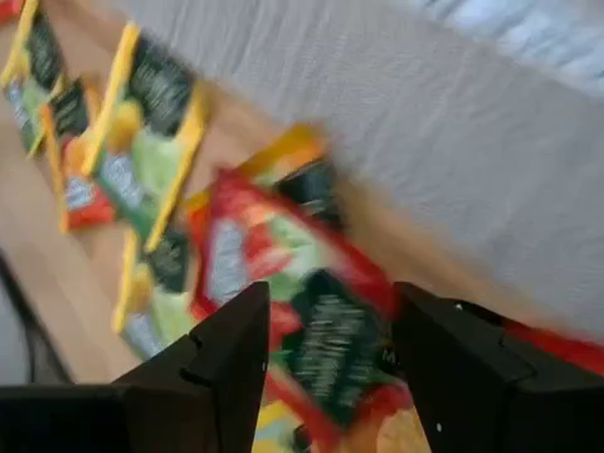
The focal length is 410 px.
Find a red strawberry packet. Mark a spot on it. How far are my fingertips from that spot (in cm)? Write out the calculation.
Where the fingertips would meet: pixel (339, 297), depth ≈ 10.9 cm
Red strawberry packet: pixel (271, 246), depth ≈ 12.7 cm
Ahead = object depth − fingertip depth = 12.7 − 10.9 = 1.8 cm
Right of the fingertips ≈ -1.9 cm
Down from the fingertips ≈ -1.3 cm
Distance = √(ahead² + right² + down²) = √(1.8² + (-1.9)² + (-1.3)²) = 2.9 cm
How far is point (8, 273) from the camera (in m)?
0.352
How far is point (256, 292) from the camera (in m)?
0.097
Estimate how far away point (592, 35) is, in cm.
7.8
